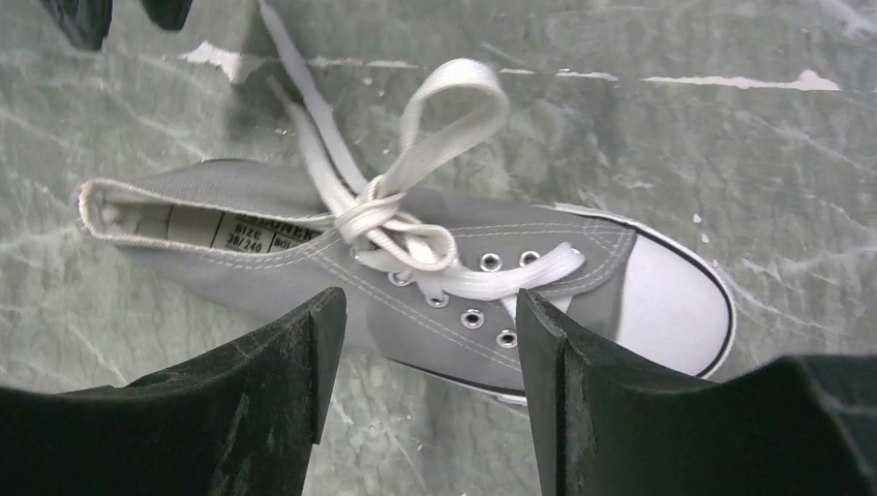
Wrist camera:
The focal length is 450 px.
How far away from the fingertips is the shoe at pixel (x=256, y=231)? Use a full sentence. The shoe at pixel (x=256, y=231) sits 0.071 meters from the gripper's fingertips.
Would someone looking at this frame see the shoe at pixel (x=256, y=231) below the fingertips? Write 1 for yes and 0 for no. 0.
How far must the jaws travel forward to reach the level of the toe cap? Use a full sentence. Only counting the approach direction, the toe cap is forward of the fingertip plane by 0.010 meters.
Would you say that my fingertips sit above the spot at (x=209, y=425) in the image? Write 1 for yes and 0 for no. 1.
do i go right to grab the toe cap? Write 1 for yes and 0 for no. 1
